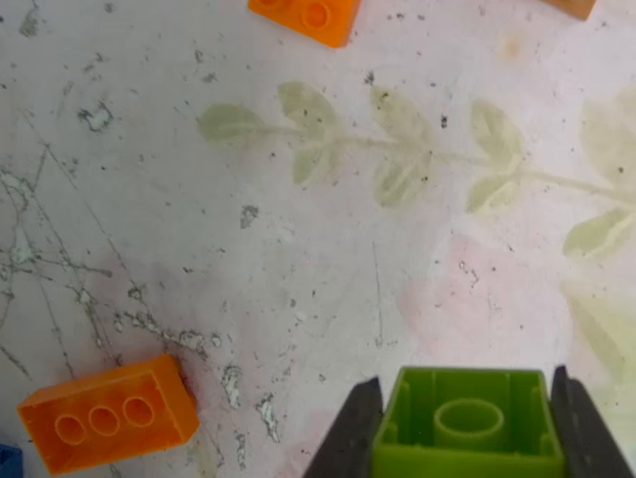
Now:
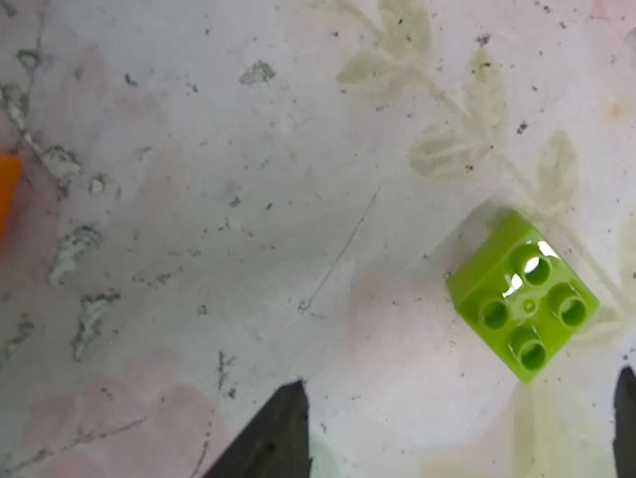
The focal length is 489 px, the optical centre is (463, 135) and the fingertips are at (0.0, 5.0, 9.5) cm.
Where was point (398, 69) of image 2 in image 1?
[328, 147]
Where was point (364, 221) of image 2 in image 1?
[378, 264]
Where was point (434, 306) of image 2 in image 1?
[468, 291]
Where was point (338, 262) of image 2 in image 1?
[381, 301]
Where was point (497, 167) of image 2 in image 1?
[444, 164]
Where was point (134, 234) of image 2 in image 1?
[254, 356]
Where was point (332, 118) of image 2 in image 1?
[310, 211]
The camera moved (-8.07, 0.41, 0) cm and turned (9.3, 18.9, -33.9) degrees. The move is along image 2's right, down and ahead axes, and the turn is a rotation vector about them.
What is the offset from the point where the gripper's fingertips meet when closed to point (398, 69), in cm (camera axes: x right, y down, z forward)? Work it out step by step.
In image 1: (328, 147)
Lens distortion: small
Without the rotation = (328, 147) rotated by (-9.3, -18.9, 33.9) degrees = (134, 88)
Disparity in x = 134 − 398 = -264 px
Pixels from centre = 134 − 463 = -329 px
Depth = (focal length × move right − pixels from centre × move ahead) ÷ disparity = (489 × (-8.07) − (-329) × 0) ÷ (-264) = (-3946.23 − 0) ÷ (-264) = -3946.23 ÷ (-264) = 14.9 cm
Right of the camera = (x − centre x) × depth ÷ focal length = (398 − 463) × 14.9 ÷ 489 = -2.0 cm
Down from the camera = (y − centre y) × depth ÷ focal length = (69 − 135) × 14.9 ÷ 489 = -2.0 cm
From the fingertips = (right, down, depth) − fingertips = (-2.0, -2.0, 14.9) − (0.0, 5.0, 9.5) = (-2.0, -7.0, 5.4) cm
Would closing now pinch that exact spot? no
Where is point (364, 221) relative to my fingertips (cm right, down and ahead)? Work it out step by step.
In image 1: (378, 264)
Lens distortion: small
Without the rotation = (378, 264) rotated by (-9.3, -18.9, 33.9) degrees = (95, 237)
Disparity in x = 95 − 364 = -269 px
Pixels from centre = 95 − 463 = -368 px
Depth = (focal length × move right − pixels from centre × move ahead) ÷ disparity = (489 × (-8.07) − (-368) × 0) ÷ (-269) = (-3946.23 − 0) ÷ (-269) = -3946.23 ÷ (-269) = 14.7 cm
Right of the camera ≈ -3.0 cm
Down from the camera ≈ 2.4 cm
From the fingertips = (right, down, depth) − fingertips = (-3.0, 2.4, 14.7) − (0.0, 5.0, 9.5) = (-3.0, -2.6, 5.2) cm
Would closing now pinch that exact spot? no
